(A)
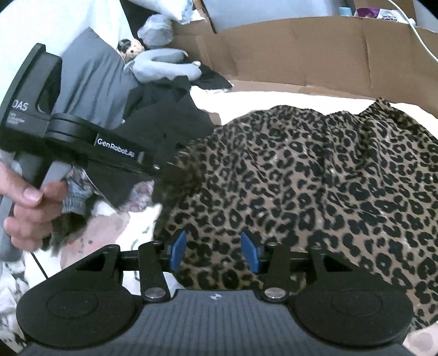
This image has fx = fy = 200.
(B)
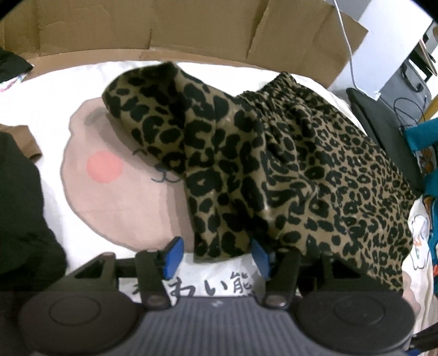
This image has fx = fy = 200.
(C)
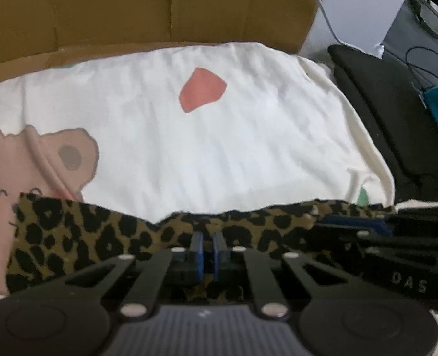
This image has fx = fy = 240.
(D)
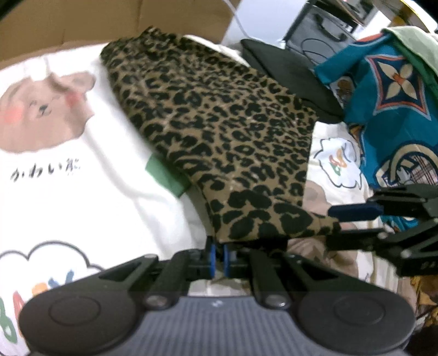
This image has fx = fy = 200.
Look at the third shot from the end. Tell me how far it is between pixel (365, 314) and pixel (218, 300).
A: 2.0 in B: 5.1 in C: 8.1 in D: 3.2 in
A
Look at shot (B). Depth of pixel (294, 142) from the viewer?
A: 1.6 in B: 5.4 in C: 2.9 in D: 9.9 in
D
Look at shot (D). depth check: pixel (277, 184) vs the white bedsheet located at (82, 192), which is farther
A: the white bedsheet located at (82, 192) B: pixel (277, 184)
B
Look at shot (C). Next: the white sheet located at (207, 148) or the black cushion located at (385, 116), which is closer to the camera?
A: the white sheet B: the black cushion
A
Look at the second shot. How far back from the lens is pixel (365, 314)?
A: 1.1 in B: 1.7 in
B
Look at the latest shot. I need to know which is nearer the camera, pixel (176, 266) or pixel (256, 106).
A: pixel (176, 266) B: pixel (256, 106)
A
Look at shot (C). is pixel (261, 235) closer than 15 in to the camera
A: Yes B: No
A
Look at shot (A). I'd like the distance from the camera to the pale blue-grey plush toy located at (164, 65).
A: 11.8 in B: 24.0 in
B
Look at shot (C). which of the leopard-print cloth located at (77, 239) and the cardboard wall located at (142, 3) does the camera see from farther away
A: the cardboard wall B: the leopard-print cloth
A
